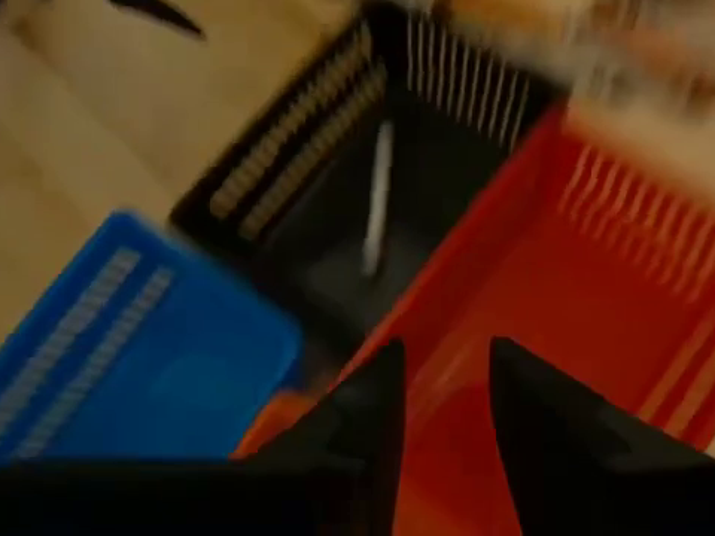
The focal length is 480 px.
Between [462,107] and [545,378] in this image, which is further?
[462,107]

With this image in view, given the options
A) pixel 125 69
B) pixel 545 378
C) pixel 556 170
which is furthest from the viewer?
pixel 125 69

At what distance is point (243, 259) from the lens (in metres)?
0.26

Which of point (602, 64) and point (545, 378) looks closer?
point (545, 378)

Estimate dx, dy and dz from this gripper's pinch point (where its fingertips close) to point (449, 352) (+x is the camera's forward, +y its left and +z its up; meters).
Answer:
(0.122, -0.023, -0.021)

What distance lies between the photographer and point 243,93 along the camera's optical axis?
0.30 m

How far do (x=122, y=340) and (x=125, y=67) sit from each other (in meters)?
0.19

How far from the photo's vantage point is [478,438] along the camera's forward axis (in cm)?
21.5

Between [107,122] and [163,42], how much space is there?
0.213 feet

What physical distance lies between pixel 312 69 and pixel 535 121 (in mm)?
108

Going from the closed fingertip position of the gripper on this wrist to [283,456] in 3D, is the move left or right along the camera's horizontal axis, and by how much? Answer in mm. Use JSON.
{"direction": "left", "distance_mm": 30}

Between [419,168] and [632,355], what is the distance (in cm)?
14.0

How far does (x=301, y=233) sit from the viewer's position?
10.49 inches

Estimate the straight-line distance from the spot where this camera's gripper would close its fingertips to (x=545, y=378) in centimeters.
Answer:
3.2

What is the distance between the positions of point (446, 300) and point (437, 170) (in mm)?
83

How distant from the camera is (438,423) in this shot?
0.22m

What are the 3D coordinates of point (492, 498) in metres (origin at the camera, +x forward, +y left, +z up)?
(0.205, -0.059, -0.100)

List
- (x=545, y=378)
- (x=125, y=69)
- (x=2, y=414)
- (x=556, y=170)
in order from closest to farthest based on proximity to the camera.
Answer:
(x=545, y=378), (x=556, y=170), (x=2, y=414), (x=125, y=69)

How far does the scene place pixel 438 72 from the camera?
24.3 centimetres

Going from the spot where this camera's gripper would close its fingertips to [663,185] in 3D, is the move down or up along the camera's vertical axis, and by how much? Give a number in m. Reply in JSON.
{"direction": "up", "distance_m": 0.050}

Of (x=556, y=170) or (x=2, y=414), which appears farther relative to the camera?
(x=2, y=414)

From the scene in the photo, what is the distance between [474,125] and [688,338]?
147mm

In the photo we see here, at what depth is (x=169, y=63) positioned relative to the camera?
32.6 cm

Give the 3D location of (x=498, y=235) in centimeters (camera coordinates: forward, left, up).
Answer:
(21.3, -6.4, 1.4)

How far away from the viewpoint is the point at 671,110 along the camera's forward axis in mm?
239

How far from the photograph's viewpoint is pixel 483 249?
20.8cm

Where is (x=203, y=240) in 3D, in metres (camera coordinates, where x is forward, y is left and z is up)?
(0.234, 0.071, 0.013)
